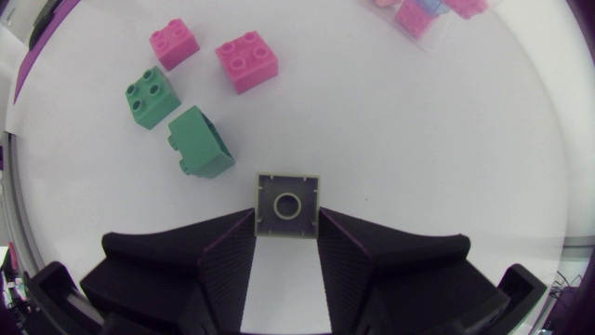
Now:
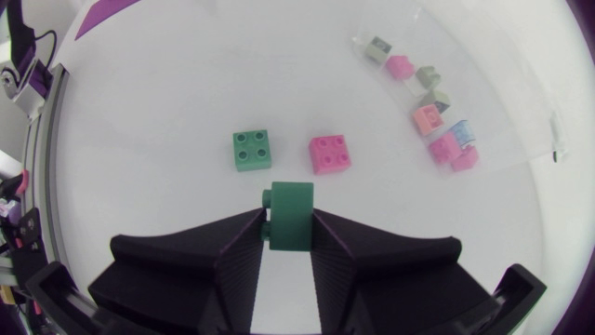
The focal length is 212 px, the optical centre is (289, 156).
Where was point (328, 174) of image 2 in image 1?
[257, 85]
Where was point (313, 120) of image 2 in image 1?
[220, 34]
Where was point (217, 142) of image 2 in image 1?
[122, 111]
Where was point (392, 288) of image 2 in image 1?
on the gripper
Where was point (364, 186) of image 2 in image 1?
[313, 82]
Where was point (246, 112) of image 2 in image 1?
[145, 64]
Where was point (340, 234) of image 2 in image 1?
on the gripper
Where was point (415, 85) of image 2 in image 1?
out of view
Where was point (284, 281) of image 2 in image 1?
hidden
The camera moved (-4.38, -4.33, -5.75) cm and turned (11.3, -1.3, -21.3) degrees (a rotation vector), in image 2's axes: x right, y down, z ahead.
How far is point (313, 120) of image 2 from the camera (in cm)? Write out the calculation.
Match in image 1: (220, 34)
Lens distortion: too large to triangulate
Depth: about 22.2 cm
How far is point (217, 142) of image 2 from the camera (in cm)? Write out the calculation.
Match in image 1: (122, 111)
Lens distortion: too large to triangulate
Depth: about 20.1 cm
